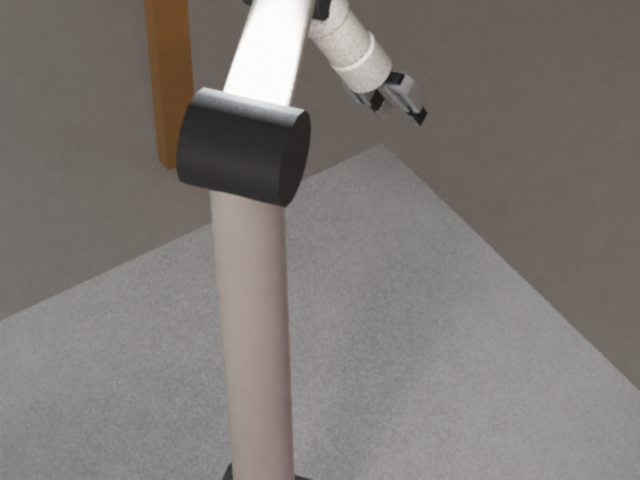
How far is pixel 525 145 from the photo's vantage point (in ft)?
11.52

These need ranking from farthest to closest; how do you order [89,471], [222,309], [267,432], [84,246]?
[84,246]
[89,471]
[267,432]
[222,309]

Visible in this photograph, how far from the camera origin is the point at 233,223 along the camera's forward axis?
4.618 feet

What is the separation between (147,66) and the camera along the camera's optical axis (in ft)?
12.11

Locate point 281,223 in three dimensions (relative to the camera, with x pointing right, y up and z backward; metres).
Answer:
(-0.032, 0.014, -1.431)

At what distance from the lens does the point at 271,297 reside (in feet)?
4.86

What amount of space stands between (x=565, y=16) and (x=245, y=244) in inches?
99.06

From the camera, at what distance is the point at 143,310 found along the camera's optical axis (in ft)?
7.25

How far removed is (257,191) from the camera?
1355 mm

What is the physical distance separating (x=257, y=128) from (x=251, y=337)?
0.24m

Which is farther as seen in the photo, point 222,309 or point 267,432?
point 267,432

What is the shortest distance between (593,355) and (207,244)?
1.761 ft

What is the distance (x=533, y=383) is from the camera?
2.12 meters

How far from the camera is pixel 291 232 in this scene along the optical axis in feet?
7.57

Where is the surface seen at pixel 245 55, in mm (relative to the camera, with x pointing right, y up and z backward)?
(-66, 163, -1500)

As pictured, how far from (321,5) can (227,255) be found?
16.97 inches

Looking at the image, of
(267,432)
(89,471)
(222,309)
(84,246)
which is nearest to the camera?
(222,309)

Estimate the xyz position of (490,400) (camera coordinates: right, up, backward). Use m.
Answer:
(0.212, -0.199, -2.104)

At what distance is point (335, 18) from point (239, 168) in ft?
1.70

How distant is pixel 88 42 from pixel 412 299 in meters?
1.73

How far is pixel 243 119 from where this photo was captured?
1.35 meters

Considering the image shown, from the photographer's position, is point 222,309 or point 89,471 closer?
point 222,309

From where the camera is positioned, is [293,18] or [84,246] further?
[84,246]
